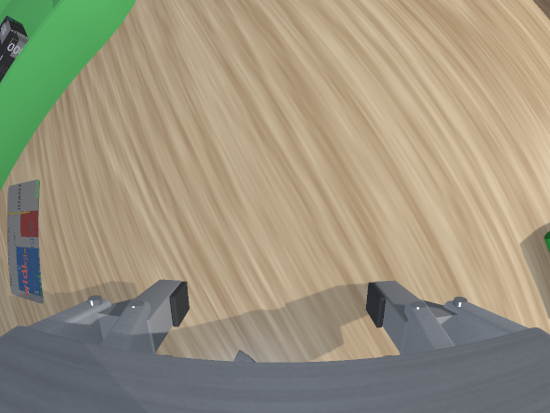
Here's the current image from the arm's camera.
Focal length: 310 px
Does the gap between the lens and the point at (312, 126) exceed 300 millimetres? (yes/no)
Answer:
no
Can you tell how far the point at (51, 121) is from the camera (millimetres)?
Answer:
approx. 171 millimetres
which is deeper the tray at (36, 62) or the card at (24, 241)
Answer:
the card
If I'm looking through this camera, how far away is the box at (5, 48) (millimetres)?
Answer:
approx. 168 millimetres
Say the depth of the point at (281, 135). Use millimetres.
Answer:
approx. 127 millimetres
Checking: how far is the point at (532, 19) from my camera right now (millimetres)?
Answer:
approx. 98 millimetres
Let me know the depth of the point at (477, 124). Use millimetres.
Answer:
approx. 106 millimetres
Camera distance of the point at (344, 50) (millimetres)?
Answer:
approx. 123 millimetres
